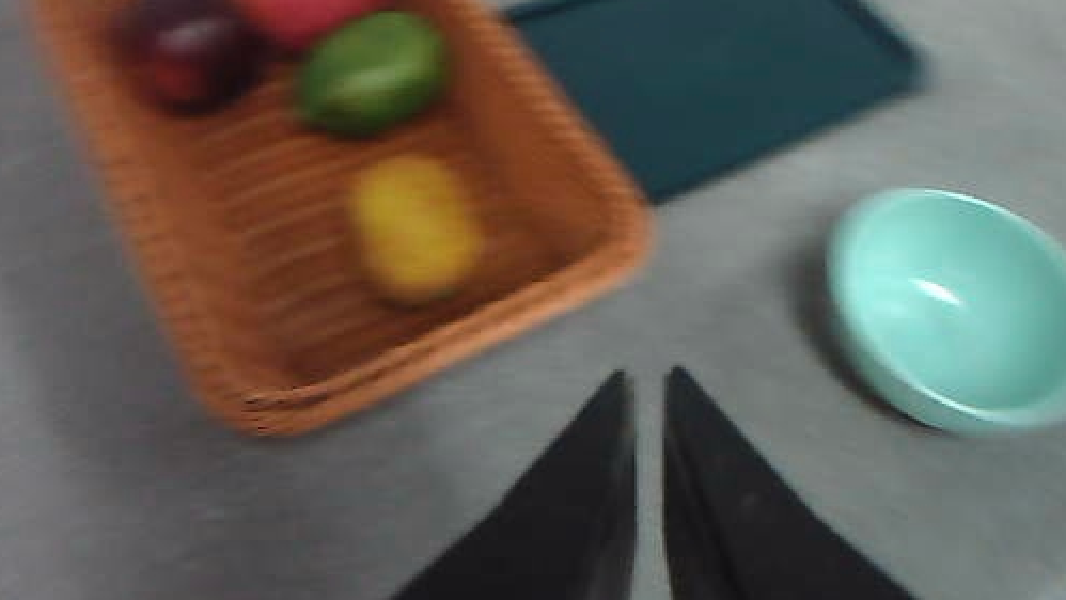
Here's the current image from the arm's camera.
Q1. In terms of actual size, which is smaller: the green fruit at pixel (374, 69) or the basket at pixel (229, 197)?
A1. the green fruit

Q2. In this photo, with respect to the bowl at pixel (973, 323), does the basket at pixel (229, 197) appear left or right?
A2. left

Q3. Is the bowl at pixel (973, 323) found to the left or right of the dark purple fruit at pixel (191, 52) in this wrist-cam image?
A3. right

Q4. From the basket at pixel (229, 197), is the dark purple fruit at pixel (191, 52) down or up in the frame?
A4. up

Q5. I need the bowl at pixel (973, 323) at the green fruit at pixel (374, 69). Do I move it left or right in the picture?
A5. left

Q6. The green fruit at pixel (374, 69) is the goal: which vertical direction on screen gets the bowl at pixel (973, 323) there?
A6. up

